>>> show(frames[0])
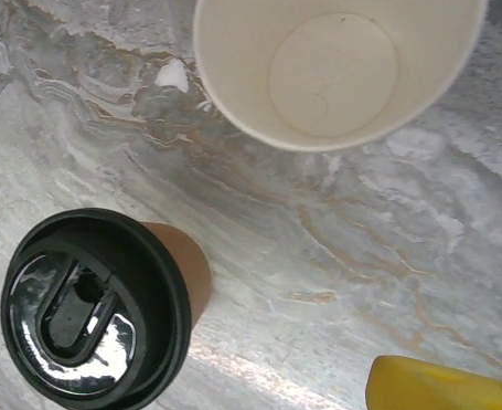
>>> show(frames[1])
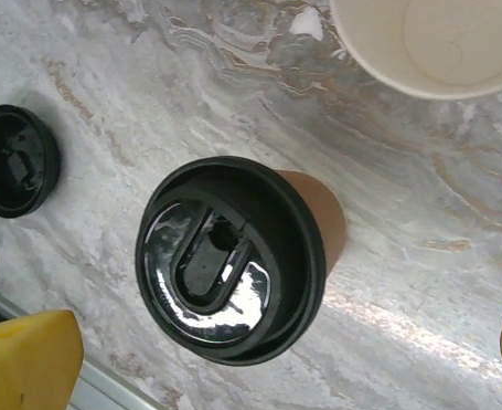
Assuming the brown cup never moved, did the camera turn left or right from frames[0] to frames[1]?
left
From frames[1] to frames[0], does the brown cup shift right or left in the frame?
left
